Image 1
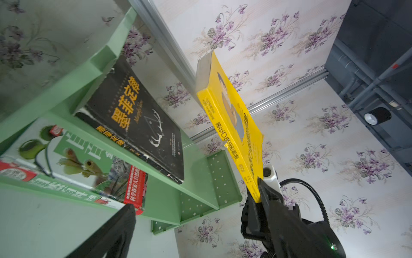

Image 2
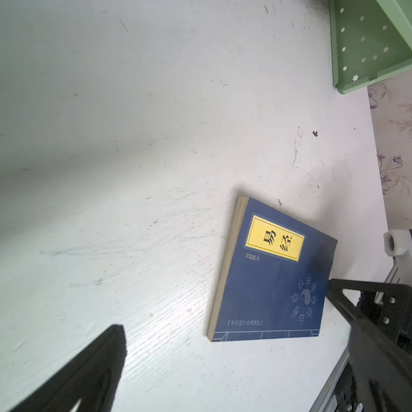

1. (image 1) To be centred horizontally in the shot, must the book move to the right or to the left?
right
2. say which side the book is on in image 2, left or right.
right
